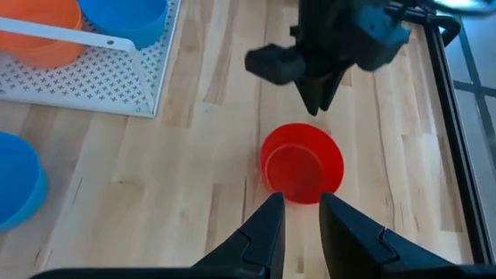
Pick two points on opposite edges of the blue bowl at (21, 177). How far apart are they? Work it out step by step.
Real span ≈ 9.4 cm
Edge pixels: (22, 139), (22, 222)
Span in the image = 222 - 139 = 83 px
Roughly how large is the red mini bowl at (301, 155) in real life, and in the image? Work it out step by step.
Real span ≈ 11.9 cm
Edge pixels: (260, 163), (343, 163)
Span in the image = 343 - 260 = 83 px
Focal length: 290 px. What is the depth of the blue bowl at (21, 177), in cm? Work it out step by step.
Distance = focal length · real span / span in the image = 290 · 9.4 / 83 = 32.8 cm
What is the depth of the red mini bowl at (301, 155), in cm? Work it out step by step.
Distance = focal length · real span / span in the image = 290 · 11.9 / 83 = 41.6 cm
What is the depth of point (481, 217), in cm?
46.2
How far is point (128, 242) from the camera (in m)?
0.353
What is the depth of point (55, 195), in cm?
35.5
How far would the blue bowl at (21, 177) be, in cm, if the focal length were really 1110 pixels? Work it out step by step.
Distance = focal length · real span / span in the image = 1110 · 9.4 / 83 = 125.7 cm
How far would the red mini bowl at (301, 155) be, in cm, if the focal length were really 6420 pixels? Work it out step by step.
Distance = focal length · real span / span in the image = 6420 · 11.9 / 83 = 920.5 cm
